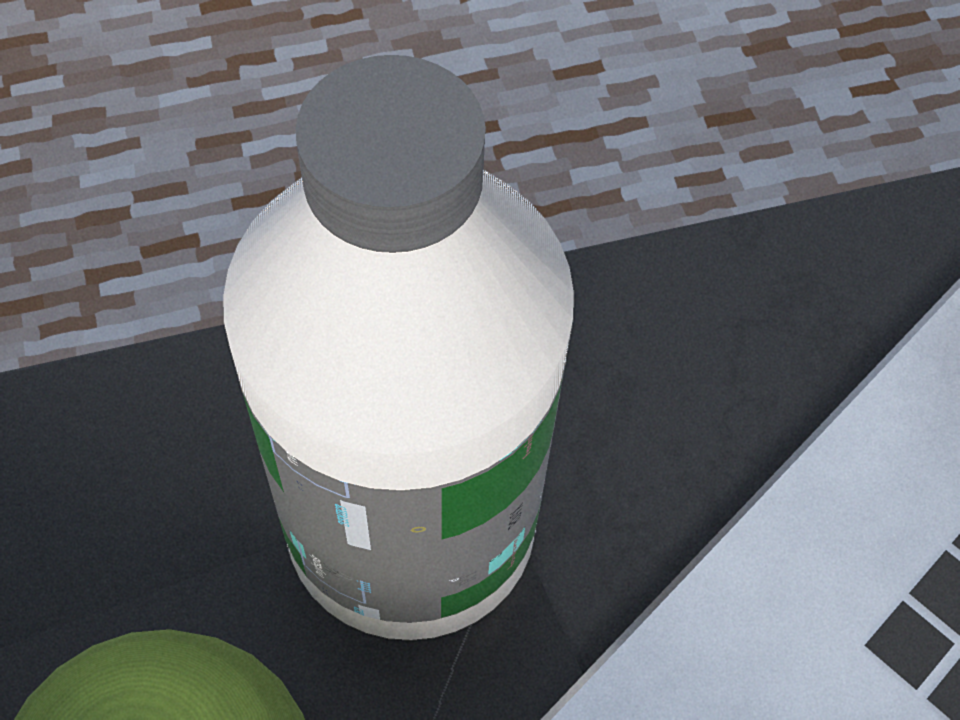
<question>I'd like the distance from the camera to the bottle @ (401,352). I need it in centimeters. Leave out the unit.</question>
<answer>23.1</answer>
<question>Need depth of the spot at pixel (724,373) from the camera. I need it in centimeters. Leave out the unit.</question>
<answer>38.5</answer>
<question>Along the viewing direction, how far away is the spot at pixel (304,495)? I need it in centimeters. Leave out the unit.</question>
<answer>27.6</answer>
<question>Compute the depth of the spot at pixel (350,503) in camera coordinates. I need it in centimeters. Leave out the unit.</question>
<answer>26.6</answer>
